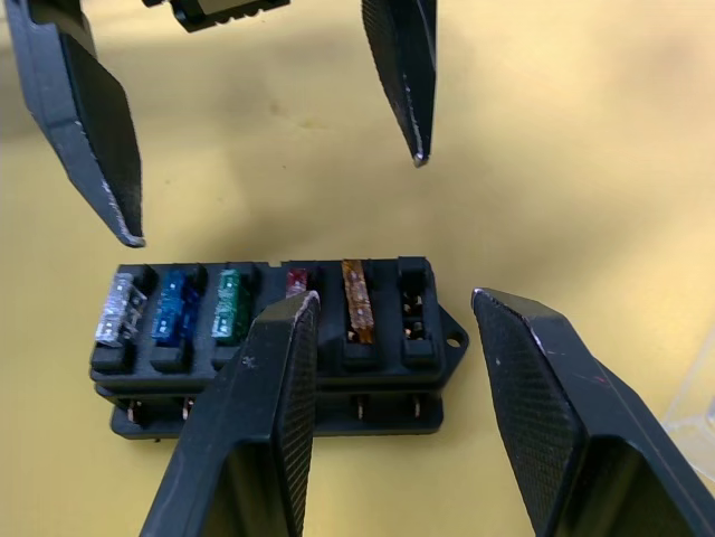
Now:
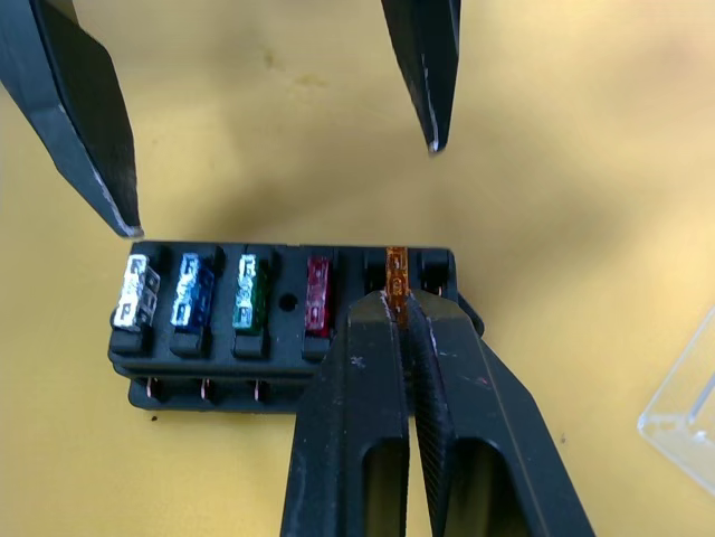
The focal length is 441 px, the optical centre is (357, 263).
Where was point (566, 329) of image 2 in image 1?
hidden
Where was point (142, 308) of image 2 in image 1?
[125, 325]
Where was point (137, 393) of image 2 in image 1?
[120, 419]
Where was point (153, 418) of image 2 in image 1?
[140, 448]
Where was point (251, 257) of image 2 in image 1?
[232, 272]
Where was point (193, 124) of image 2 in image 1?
[201, 166]
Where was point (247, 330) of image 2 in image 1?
[227, 340]
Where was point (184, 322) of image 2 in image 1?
[165, 336]
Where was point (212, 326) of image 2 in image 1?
[194, 341]
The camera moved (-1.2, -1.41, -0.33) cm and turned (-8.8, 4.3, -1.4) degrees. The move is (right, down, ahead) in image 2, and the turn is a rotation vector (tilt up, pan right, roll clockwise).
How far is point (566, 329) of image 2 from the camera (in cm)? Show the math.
In image 1: hidden, so can't triangulate
Depth ≈ 13.7 cm
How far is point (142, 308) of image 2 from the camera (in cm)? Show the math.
In image 1: (125, 325)
Lens distortion: small
Without the rotation = (125, 325) rotated by (8.8, -4.3, 1.4) degrees = (83, 252)
Disparity in x = 83 - 142 = -59 px
Pixels from centre = 83 - 357 = -274 px
Depth = (focal length · move right - pixels from centre · move ahead) / disparity = (441 · (-1.2) - (-274) · (-0.33)) / (-59) = (-529.2 - 90.42) / (-59) = -619.62 / (-59) = 10.5 cm
